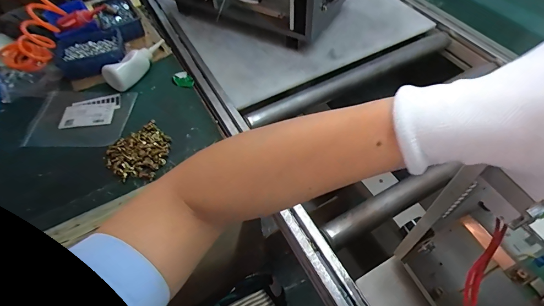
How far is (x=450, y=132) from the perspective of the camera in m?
0.16

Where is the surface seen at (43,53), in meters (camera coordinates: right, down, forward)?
(-0.523, -0.228, 0.712)

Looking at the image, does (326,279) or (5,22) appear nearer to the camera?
(326,279)

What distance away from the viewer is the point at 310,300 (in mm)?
1149

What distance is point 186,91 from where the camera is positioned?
0.70 m

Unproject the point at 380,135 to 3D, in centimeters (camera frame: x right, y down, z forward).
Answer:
(6.4, -1.1, 18.3)

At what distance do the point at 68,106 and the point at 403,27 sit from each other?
0.87m

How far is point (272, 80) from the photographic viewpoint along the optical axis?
737mm

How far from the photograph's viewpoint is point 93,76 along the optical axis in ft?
2.50

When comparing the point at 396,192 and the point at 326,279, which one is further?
the point at 396,192

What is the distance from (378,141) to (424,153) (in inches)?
1.03

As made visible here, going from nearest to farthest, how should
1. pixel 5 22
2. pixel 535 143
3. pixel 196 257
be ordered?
pixel 535 143 < pixel 196 257 < pixel 5 22

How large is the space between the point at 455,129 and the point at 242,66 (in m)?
0.66

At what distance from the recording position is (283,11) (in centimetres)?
81.7

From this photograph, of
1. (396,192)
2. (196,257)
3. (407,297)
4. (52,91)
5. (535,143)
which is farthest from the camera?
(52,91)

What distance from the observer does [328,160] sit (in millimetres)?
203

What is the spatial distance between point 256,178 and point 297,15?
59.8 centimetres

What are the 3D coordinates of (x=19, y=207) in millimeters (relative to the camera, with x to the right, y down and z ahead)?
(-442, 96, 546)

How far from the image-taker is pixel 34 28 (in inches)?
27.86

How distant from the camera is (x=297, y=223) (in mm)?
534

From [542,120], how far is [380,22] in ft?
2.66

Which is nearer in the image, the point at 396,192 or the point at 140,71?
the point at 396,192

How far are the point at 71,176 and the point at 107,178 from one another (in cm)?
7.8
